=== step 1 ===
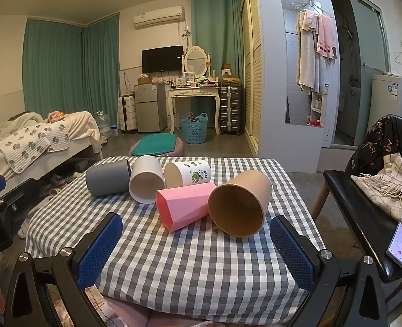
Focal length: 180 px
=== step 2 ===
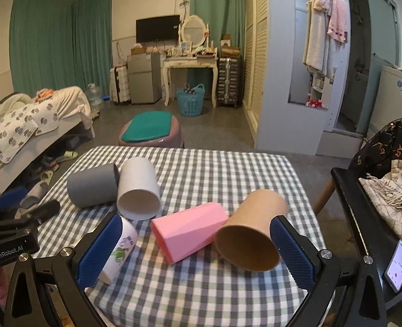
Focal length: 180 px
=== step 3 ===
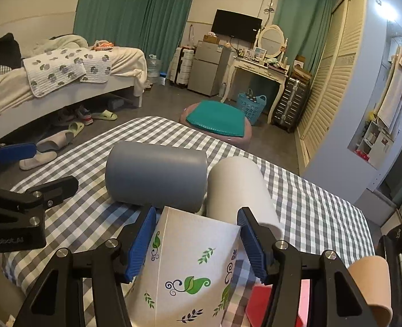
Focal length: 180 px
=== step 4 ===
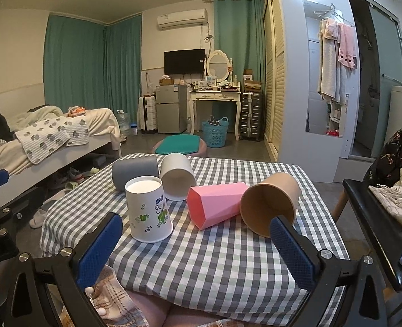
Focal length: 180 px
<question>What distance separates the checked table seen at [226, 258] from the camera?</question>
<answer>21.1 cm</answer>
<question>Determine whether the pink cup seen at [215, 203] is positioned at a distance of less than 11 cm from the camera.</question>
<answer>Nope</answer>
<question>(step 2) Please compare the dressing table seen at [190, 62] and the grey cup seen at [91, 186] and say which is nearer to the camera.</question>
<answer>The grey cup</answer>
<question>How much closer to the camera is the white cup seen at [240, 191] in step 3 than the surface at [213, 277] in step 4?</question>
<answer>2.7 cm</answer>
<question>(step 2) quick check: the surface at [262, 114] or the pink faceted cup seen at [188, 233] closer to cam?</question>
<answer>The pink faceted cup seen at [188, 233]</answer>
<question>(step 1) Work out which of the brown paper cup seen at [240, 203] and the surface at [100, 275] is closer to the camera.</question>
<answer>The surface at [100, 275]</answer>
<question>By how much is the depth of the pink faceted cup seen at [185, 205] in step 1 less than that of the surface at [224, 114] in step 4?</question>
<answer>249.2 cm</answer>
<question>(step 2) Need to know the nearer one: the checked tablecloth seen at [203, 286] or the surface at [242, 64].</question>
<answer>The checked tablecloth seen at [203, 286]</answer>
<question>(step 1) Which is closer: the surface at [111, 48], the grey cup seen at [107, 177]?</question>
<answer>The grey cup seen at [107, 177]</answer>
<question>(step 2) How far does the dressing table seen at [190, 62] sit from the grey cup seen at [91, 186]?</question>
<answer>232.7 cm</answer>
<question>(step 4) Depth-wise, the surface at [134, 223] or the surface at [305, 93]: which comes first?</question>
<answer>The surface at [134, 223]</answer>
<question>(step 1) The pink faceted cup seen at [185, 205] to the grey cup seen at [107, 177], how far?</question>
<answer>19.5 cm</answer>
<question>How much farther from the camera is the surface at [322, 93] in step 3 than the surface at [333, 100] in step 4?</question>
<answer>40.0 cm</answer>
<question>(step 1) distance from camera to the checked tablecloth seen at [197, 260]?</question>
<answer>21.2 cm</answer>
